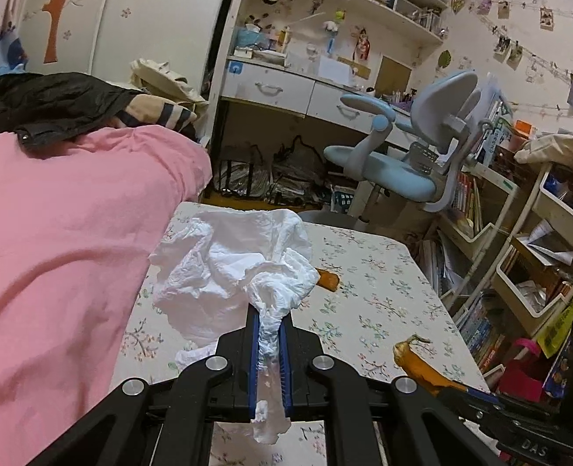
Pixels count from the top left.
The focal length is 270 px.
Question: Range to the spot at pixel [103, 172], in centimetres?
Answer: 40.9 centimetres

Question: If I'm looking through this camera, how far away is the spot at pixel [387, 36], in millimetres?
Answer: 1432 millimetres

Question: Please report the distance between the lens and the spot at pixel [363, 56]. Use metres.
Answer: 1.507 metres

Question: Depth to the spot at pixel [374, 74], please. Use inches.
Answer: 62.7 inches

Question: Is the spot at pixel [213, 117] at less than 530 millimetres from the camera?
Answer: nope

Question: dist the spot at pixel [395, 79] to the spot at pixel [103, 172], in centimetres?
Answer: 194.1 centimetres

